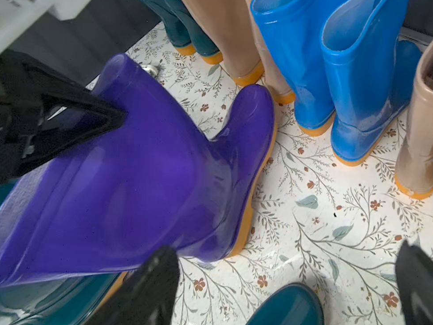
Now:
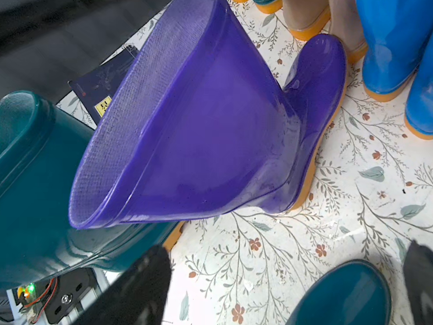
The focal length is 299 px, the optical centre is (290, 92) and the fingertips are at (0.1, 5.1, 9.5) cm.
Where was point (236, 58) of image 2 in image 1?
[150, 116]
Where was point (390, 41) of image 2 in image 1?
[307, 83]
